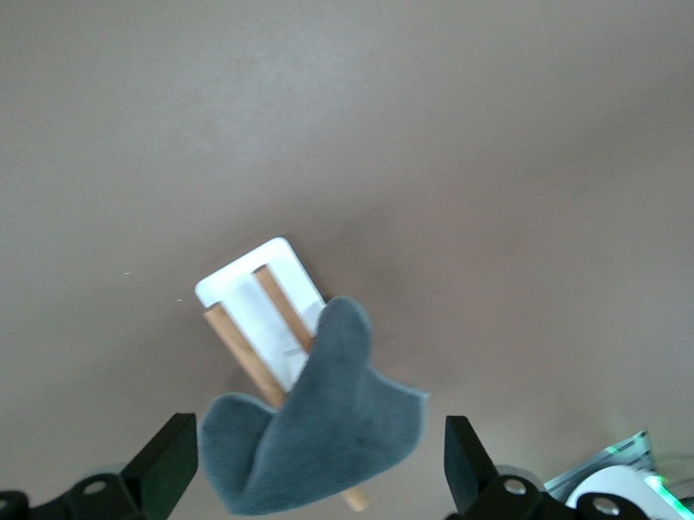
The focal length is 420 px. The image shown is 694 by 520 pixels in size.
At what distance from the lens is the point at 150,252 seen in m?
0.414

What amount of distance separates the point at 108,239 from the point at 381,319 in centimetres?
29.5

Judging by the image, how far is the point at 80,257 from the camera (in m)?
0.401

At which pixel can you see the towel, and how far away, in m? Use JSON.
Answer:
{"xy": [315, 428], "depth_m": 0.338}

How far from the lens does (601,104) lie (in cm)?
48.6

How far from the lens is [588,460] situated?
24.33 inches

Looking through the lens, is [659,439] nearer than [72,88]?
No

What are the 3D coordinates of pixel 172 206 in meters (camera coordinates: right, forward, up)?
(-0.173, 0.409, 0.057)

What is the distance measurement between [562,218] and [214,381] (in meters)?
0.450

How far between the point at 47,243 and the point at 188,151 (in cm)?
15.8

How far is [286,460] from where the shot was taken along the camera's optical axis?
32.4 cm

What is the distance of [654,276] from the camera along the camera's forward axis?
563 millimetres

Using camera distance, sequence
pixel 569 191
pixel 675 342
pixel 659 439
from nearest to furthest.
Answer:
pixel 569 191
pixel 675 342
pixel 659 439

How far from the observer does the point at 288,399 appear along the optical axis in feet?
1.115

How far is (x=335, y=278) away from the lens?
464 millimetres

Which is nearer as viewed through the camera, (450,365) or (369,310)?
(369,310)

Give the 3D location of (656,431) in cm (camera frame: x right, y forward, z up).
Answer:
(46.6, 63.5, -25.5)

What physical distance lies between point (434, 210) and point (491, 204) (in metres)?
0.071

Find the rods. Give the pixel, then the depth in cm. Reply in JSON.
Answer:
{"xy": [244, 353], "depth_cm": 32.3}
